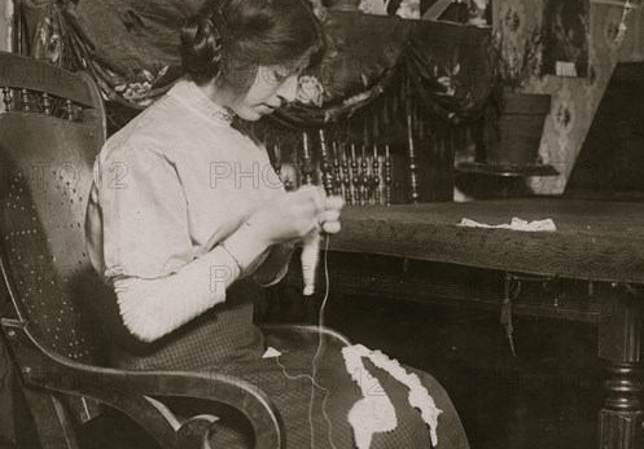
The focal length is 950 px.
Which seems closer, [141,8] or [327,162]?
[141,8]

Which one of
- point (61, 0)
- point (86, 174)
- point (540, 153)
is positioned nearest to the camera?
point (86, 174)

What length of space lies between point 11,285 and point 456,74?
3153 millimetres

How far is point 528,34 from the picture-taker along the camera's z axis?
5390 mm

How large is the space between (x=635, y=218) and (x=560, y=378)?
90 cm

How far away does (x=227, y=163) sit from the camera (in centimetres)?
179

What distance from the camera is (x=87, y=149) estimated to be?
6.72ft

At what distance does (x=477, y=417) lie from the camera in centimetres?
373

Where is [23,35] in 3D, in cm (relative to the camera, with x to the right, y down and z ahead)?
(-98, -62, 316)

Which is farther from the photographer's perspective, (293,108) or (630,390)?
(293,108)

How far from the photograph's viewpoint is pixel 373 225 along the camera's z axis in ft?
9.32

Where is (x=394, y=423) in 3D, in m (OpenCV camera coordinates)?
(0.12, 0.33, 1.58)

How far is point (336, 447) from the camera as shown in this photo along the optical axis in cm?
153

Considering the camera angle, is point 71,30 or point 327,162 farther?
point 327,162

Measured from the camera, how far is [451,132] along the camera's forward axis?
4.76 m

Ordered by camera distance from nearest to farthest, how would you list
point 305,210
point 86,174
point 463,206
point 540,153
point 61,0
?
point 305,210 → point 86,174 → point 61,0 → point 463,206 → point 540,153

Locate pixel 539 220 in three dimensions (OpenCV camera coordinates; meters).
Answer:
(0.64, -0.01, 2.78)

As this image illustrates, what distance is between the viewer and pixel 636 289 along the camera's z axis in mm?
2258

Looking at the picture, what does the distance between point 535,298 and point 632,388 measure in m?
0.36

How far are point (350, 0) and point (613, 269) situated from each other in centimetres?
218

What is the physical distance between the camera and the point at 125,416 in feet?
5.55

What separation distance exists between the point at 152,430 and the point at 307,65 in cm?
72

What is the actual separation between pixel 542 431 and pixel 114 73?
208cm
